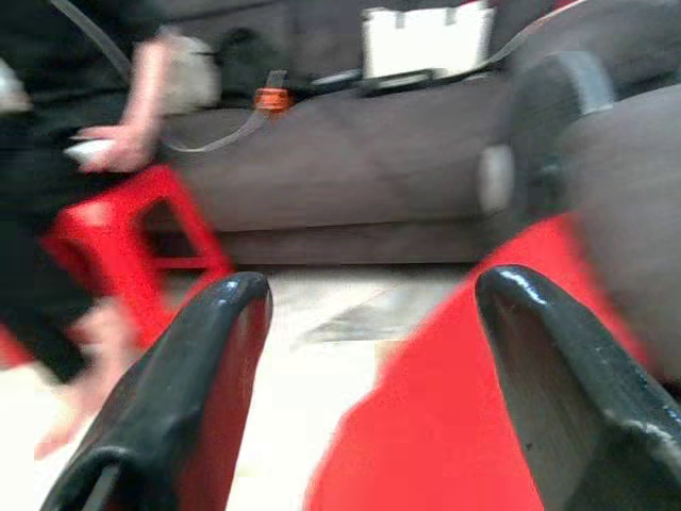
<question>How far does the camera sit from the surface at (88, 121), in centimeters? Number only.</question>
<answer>85.7</answer>
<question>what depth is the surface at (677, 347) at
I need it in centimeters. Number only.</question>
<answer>27.7</answer>
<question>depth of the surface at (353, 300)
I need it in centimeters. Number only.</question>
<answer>111.5</answer>
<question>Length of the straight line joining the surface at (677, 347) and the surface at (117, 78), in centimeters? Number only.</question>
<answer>102.7</answer>
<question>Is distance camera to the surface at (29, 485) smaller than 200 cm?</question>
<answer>Yes.</answer>
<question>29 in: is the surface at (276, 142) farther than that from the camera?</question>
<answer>Yes.</answer>
